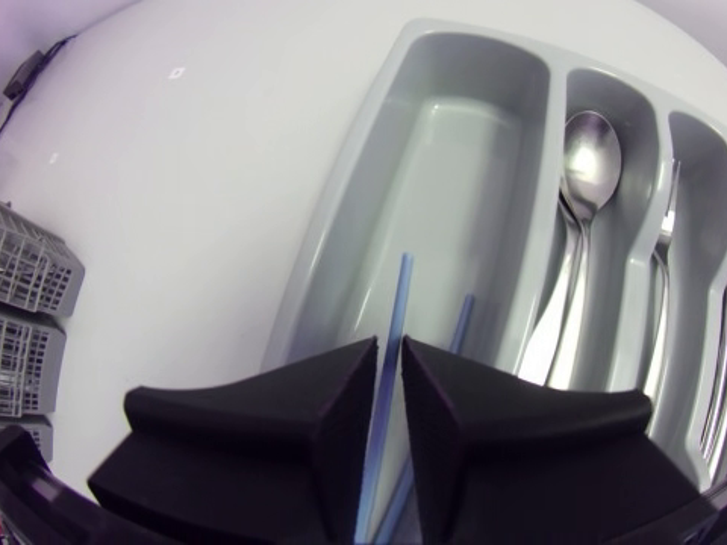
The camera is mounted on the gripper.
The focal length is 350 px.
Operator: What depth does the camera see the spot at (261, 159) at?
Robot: approximately 0.243m
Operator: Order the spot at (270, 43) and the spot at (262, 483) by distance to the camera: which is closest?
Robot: the spot at (262, 483)
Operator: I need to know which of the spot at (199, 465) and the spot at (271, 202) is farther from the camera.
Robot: the spot at (271, 202)
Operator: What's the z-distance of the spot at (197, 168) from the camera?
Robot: approximately 0.254m
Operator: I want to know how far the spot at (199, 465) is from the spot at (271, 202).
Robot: approximately 0.214m
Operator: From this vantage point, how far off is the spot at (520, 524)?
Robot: approximately 0.027m
